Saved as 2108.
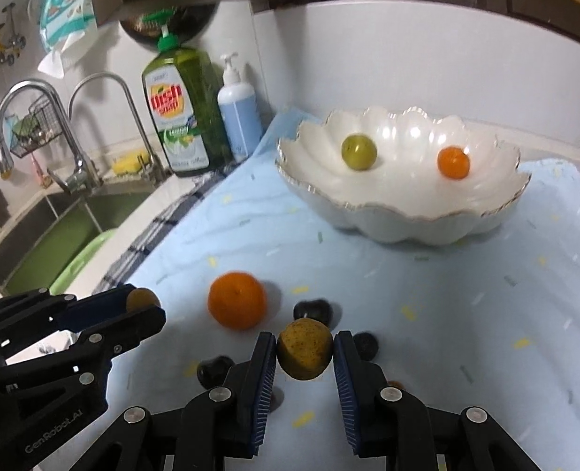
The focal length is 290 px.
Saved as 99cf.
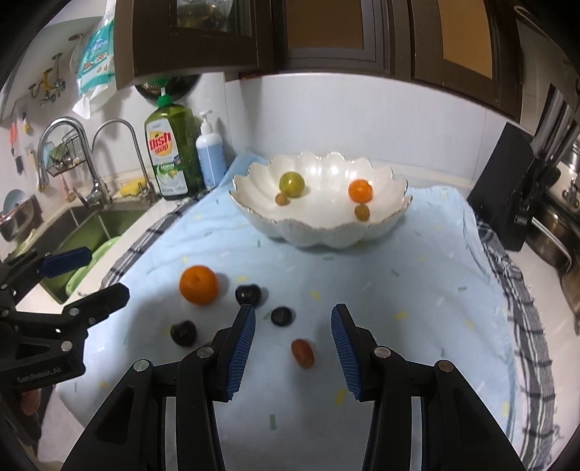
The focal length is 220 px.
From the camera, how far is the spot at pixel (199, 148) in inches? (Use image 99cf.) 16.2
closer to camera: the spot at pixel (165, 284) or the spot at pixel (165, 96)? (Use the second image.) spot at pixel (165, 284)
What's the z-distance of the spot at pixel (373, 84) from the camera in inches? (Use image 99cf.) 12.9
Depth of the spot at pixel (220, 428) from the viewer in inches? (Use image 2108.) 2.4
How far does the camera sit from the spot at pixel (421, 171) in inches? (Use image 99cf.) 16.5
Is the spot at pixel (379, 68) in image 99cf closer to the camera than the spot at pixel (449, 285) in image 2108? no
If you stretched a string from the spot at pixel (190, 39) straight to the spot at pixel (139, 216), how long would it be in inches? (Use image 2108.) 12.8
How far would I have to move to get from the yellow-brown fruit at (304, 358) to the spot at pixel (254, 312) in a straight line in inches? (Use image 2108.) 4.2
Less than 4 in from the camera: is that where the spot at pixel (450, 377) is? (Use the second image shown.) yes
